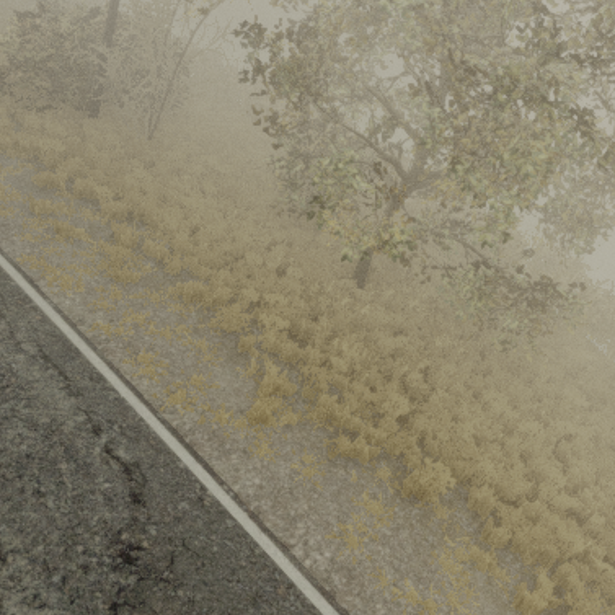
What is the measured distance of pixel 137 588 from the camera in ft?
21.2

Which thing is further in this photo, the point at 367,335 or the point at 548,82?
the point at 367,335

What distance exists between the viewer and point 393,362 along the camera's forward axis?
12.1 meters

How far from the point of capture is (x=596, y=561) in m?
8.55

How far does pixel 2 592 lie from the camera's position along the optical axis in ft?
20.1

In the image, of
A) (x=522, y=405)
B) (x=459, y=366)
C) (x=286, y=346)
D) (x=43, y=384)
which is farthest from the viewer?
(x=459, y=366)

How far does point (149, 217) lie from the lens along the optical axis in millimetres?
14099

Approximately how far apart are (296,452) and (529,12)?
7.88m

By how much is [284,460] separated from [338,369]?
265 cm

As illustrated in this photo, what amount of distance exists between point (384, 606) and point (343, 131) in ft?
45.7

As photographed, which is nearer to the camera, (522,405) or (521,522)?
(521,522)

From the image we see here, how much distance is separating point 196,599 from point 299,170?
11.7 m

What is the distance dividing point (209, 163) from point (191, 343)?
9649 mm

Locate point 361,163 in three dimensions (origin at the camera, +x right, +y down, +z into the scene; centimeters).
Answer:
(165, -422, 1498)

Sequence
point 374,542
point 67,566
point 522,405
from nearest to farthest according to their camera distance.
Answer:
1. point 67,566
2. point 374,542
3. point 522,405

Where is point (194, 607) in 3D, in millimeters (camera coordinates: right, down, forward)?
(-1202, 3381, 6438)

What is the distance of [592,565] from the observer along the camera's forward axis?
8.61m

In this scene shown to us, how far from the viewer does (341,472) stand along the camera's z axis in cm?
891

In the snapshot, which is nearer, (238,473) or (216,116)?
(238,473)

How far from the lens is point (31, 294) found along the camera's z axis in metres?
10.3

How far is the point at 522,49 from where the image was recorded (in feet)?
22.1

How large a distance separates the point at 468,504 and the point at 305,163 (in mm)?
10804
